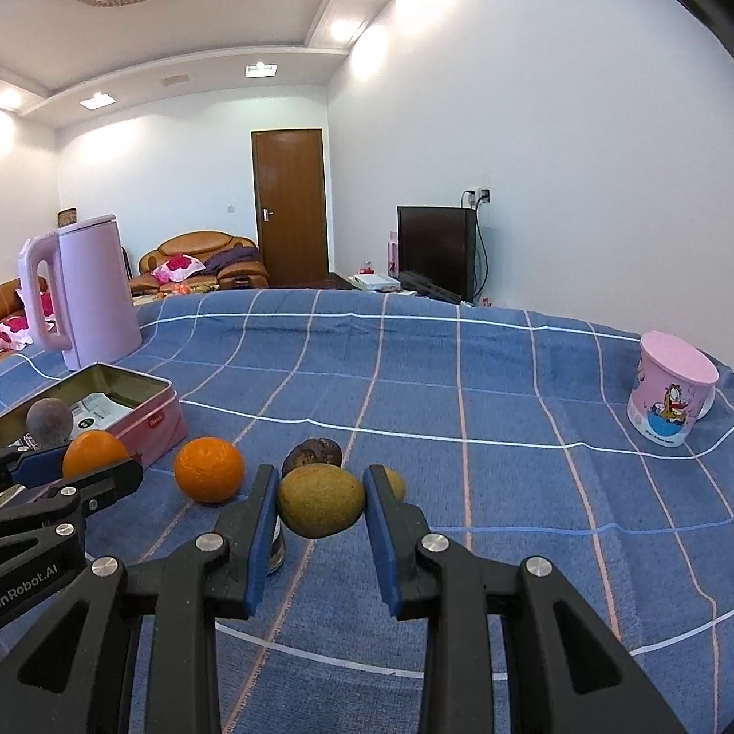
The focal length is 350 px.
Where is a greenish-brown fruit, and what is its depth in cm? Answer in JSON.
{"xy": [312, 450], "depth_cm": 22.4}
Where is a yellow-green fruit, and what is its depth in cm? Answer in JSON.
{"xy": [318, 500], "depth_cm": 10.5}
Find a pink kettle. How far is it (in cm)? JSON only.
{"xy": [83, 257], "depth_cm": 38.0}
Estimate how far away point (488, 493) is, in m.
0.208
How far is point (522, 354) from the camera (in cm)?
33.9
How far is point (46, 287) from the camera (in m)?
2.636
